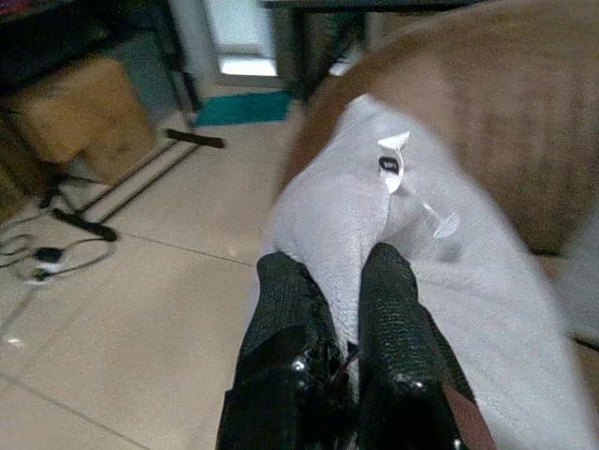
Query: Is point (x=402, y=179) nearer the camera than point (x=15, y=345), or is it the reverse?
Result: Point (x=402, y=179).
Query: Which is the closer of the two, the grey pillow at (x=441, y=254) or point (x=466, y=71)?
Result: The grey pillow at (x=441, y=254).
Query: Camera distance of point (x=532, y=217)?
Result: Around 56.1cm.
